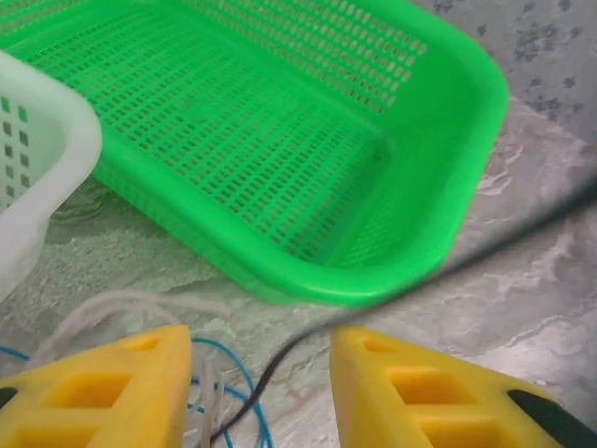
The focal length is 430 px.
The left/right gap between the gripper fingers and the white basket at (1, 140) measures 13.0 centimeters left.
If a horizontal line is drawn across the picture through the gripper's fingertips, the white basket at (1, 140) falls above it.
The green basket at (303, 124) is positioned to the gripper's right.
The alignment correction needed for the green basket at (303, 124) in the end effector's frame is 3.7 centimeters right and 3.6 centimeters down.
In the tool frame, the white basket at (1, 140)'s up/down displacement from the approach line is 0.1 centimeters up.
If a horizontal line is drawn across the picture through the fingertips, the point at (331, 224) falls above it.
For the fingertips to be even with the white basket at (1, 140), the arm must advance 13.2 centimeters.
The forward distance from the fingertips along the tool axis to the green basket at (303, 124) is 28.0 centimeters.
